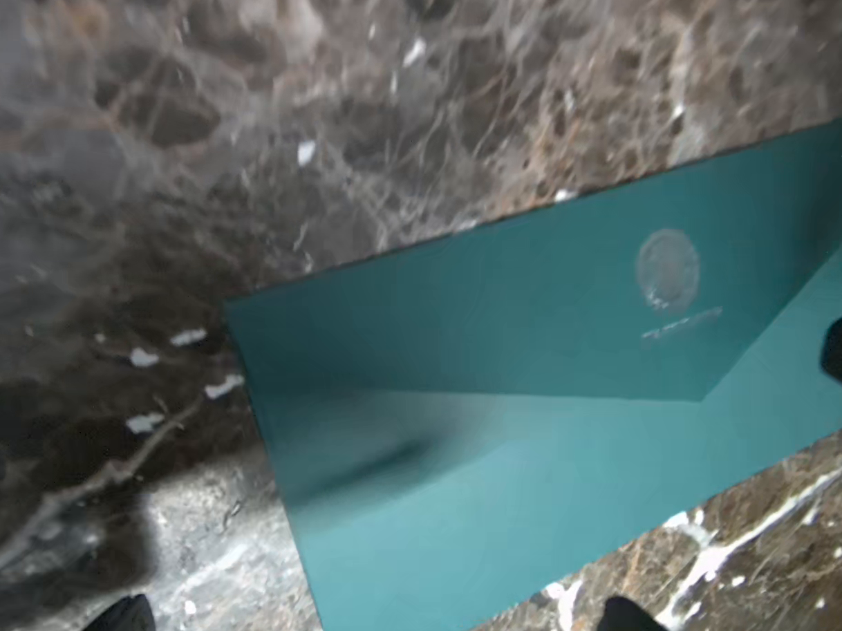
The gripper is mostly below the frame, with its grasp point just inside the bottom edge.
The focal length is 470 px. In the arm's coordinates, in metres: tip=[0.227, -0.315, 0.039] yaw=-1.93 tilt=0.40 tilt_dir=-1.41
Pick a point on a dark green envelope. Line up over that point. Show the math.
Dark green envelope: pixel (520, 385)
Spot straight below the gripper: (327, 538)
Gap right in the picture ≈ 0.054 m
Gap up in the picture ≈ 0.032 m
Picture right, in the arm's axes = (cos(yaw), sin(yaw)) = (cos(-1.93), sin(-1.93)) = (-0.352, -0.936)
Picture up, in the arm's axes = (-sin(yaw), cos(yaw)) = (0.936, -0.352)
Move = gap right × picture right + gap up × picture up = 0.054 × (-0.352, -0.936) + 0.032 × (0.936, -0.352) = (0.011, -0.062) m
Goal = tip + move = (0.227, -0.315) + (0.011, -0.062) = (0.238, -0.377) m
Distance to move = √(0.011² + (-0.062)²) = 0.063 m
Lined up before the move (within 0.02 m)? 0.063 ≥ 0.02, so no
